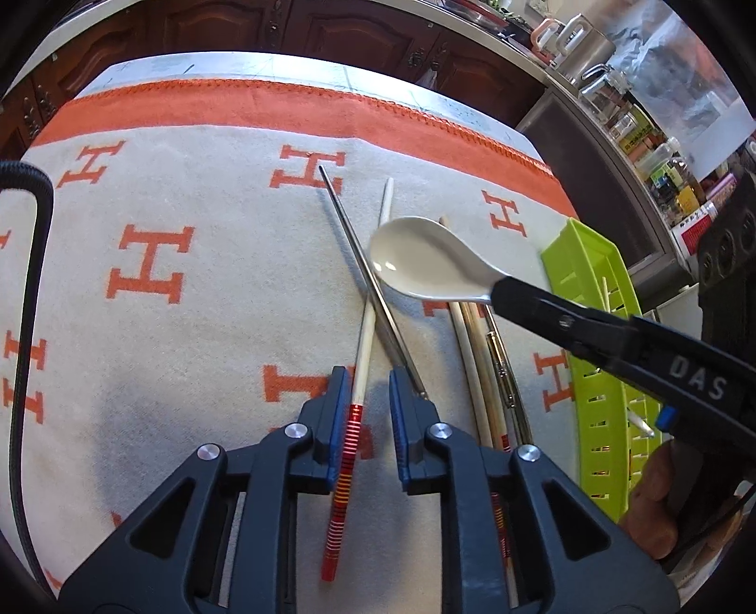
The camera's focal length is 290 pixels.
Across, is the white spoon located at <421, 259> bigger than 7.6 cm? (Y/N)
N
For the white spoon located at <421, 259> and the lime green tray located at <586, 271>, which is farther from the camera?
lime green tray
